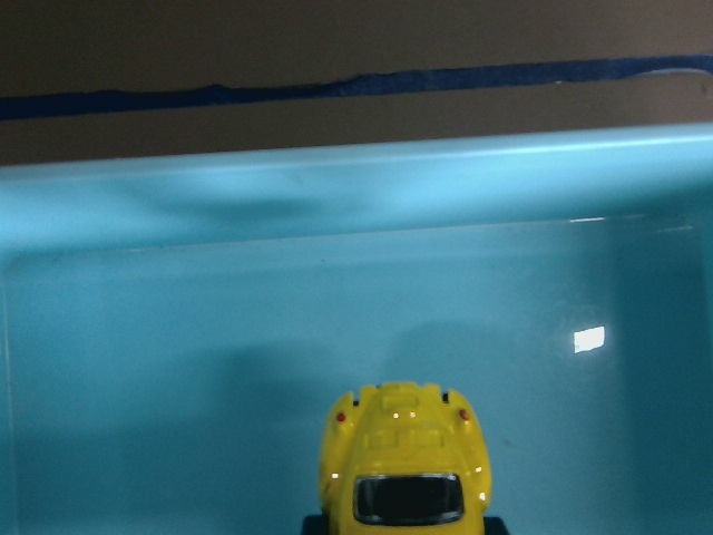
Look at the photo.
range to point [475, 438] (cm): 14.0
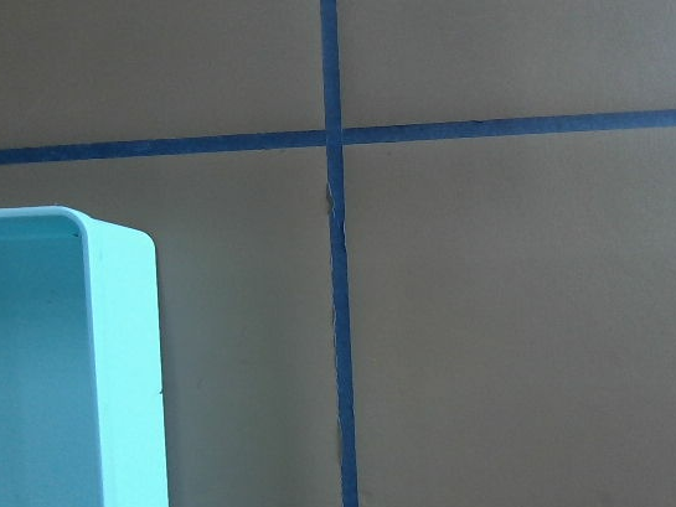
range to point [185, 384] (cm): 37.4
